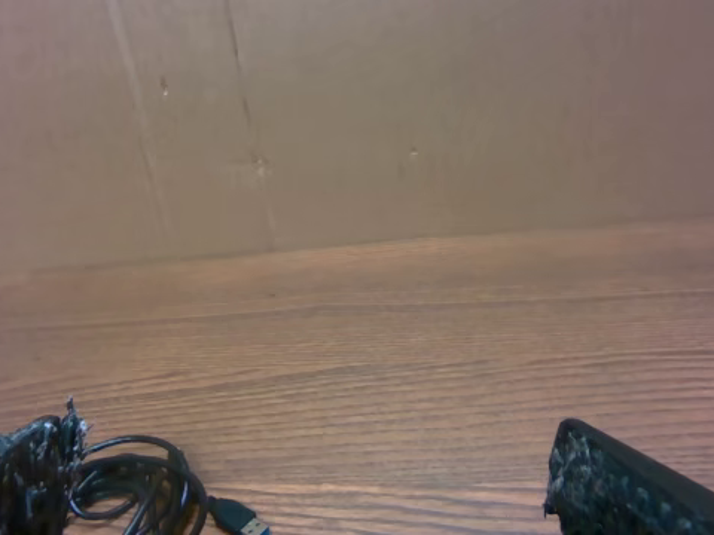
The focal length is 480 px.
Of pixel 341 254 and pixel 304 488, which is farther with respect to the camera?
pixel 341 254

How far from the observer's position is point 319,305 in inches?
19.93

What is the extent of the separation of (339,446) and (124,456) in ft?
0.479

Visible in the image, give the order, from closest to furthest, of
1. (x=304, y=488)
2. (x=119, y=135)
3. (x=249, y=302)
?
(x=304, y=488) < (x=249, y=302) < (x=119, y=135)

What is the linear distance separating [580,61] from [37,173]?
689 mm

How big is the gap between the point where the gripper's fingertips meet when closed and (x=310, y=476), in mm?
240

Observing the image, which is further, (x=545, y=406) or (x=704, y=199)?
(x=704, y=199)

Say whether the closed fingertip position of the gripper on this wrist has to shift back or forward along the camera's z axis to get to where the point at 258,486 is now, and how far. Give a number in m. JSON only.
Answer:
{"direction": "forward", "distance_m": 0.212}

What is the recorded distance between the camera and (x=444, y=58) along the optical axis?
0.543 metres

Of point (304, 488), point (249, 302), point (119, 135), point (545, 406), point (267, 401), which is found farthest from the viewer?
point (119, 135)

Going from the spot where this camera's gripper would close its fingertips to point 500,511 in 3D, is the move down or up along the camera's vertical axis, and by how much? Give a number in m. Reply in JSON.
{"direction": "down", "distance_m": 0.103}

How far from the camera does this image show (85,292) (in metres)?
0.609

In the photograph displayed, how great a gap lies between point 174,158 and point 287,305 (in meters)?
0.258

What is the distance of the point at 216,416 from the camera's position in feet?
1.210

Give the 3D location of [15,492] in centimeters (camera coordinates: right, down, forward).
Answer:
(-5.4, 3.6, 7.2)

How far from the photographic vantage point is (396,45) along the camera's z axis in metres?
0.539

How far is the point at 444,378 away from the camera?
38.4 centimetres

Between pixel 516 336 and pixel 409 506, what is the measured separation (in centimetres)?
19.0

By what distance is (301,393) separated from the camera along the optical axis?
1.260ft

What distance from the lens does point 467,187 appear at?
602mm

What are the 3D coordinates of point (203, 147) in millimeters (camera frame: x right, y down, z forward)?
(-195, -152, 596)

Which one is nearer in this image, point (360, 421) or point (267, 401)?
point (360, 421)

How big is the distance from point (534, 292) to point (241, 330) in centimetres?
29.1

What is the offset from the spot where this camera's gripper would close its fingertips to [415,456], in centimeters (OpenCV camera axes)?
(4.5, 8.9, 22.3)

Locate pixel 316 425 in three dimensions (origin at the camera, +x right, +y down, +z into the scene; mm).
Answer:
(-30, 115, 350)

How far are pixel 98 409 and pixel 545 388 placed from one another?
1.170 feet

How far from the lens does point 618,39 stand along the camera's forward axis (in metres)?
0.529
